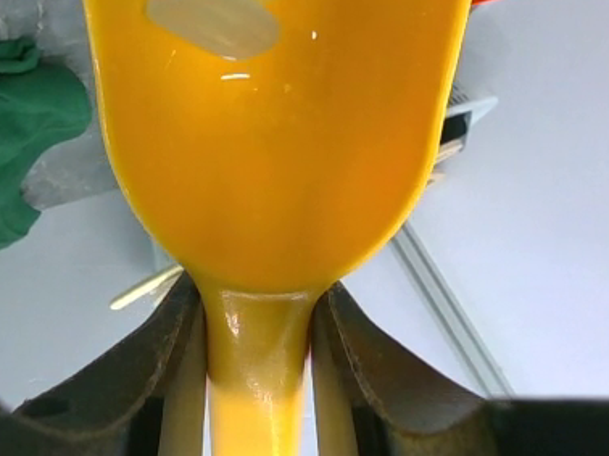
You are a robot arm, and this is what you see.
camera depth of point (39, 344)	56 cm
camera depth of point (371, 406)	7 cm
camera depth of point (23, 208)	50 cm
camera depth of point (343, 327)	10 cm
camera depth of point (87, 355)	57 cm
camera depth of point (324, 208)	11 cm
